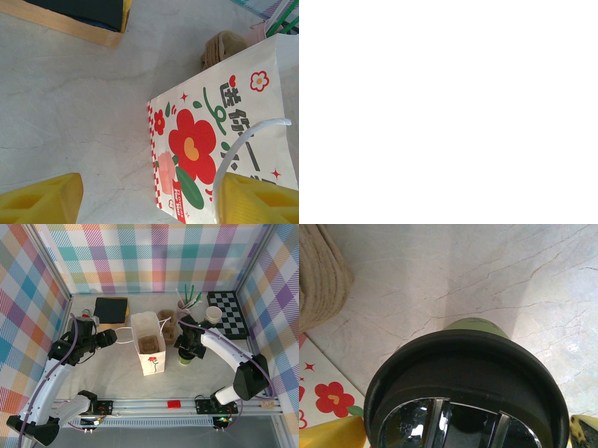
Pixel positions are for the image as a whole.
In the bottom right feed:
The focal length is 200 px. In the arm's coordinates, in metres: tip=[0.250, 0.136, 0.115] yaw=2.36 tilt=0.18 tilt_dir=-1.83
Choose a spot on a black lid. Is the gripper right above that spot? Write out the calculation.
Black lid: at (465, 379)
Where the gripper would land: (465, 426)
Error right in the image ≈ 0.002 m
Error up in the image ≈ 0.031 m
Image right, in the arm's axes = (cos(yaw), sin(yaw)) = (cos(2.36), sin(2.36)) = (-0.710, 0.704)
Image up, in the arm's axes = (-sin(yaw), cos(yaw)) = (-0.704, -0.710)
Move = error right · image right + error up · image up = 0.002 · (-0.710, 0.704) + 0.031 · (-0.704, -0.710) = (-0.023, -0.021) m
Target = tip + move = (0.250, 0.136) + (-0.023, -0.021) = (0.227, 0.115) m
Length of the move = √((-0.023)² + (-0.021)²) = 0.031 m
Lined up (within 0.02 m)? 0.031 ≥ 0.02, so no
